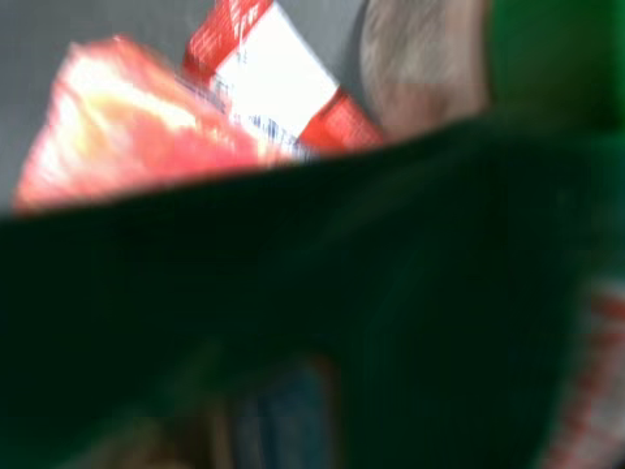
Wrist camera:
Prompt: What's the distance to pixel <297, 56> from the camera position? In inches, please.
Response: 4.3 inches or so.

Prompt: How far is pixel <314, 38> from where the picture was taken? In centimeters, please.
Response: The depth is 11.6 centimeters.

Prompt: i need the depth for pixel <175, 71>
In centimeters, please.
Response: 11.0 centimeters or so.

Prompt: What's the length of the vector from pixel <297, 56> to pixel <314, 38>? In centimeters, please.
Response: 1.1 centimeters

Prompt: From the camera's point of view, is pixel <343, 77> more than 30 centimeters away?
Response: No

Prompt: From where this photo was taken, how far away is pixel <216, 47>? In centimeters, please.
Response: The camera is 10.7 centimeters from pixel <216, 47>.

